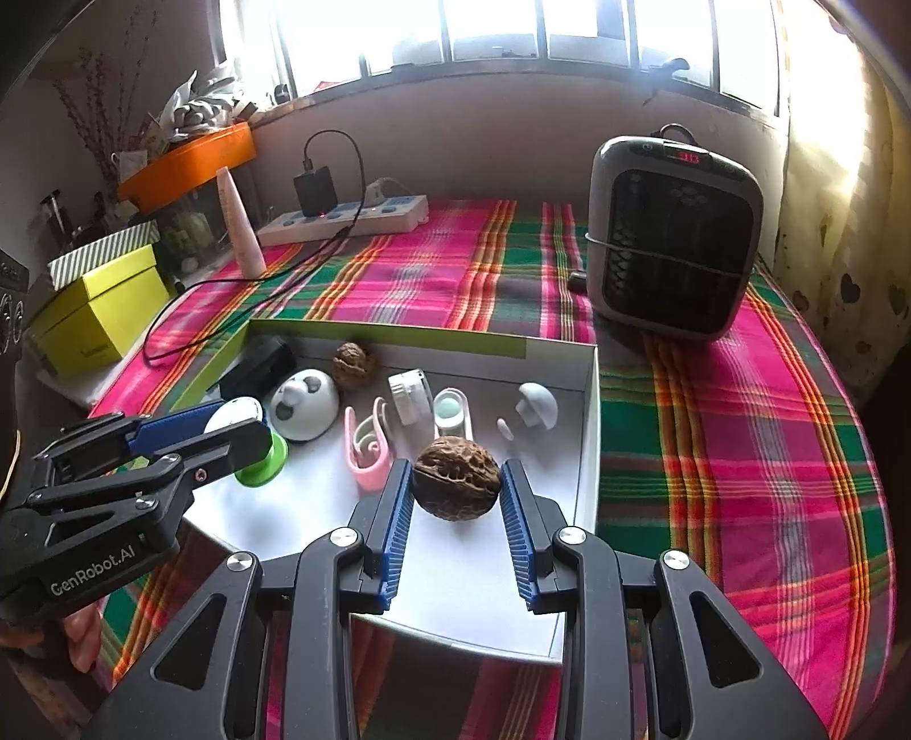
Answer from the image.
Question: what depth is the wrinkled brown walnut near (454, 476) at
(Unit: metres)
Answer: 0.108 m.

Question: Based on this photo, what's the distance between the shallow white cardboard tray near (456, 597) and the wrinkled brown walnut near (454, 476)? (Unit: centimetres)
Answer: 6.2 cm.

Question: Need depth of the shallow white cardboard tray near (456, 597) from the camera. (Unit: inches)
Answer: 4.9 in.

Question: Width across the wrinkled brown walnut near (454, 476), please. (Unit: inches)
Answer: 1.1 in.

